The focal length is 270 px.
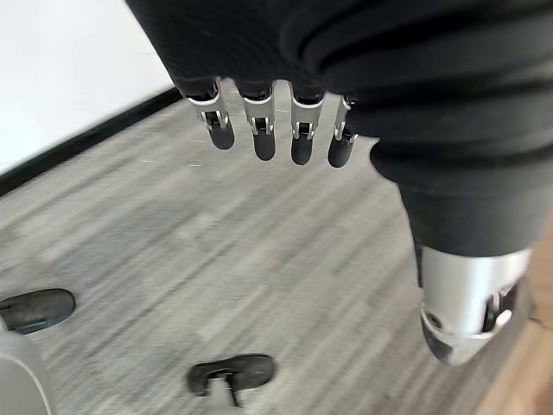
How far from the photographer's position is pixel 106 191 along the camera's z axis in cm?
53.0

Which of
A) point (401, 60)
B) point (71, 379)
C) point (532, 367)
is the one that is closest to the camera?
point (401, 60)

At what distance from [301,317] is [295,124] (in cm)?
55.6

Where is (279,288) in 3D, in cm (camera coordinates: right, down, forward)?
(-0.7, 15.3, 62.7)

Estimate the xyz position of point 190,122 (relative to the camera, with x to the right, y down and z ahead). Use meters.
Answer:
(-0.205, -0.222, 0.605)

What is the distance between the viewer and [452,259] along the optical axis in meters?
0.077

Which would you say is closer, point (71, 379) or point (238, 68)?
point (238, 68)

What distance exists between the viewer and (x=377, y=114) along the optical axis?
0.222 feet

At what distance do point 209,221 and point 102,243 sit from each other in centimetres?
20.1

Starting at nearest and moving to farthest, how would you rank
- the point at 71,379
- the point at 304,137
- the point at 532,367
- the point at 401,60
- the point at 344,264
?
the point at 401,60
the point at 304,137
the point at 71,379
the point at 344,264
the point at 532,367

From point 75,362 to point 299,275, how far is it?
17.87 inches

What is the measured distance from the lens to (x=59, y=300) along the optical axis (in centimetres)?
47.0

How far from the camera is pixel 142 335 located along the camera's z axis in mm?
517

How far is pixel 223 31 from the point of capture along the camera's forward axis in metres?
0.062

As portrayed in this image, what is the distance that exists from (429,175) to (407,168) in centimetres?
2.0

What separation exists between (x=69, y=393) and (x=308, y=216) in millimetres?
573

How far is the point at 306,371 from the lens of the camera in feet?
2.064

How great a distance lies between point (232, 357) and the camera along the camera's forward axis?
0.574 meters

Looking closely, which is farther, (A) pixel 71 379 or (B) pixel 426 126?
(A) pixel 71 379

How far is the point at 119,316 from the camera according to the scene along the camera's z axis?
0.508m

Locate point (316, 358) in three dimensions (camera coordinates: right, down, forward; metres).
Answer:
(0.080, 0.322, 0.642)

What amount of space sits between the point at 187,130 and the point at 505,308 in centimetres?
62.6
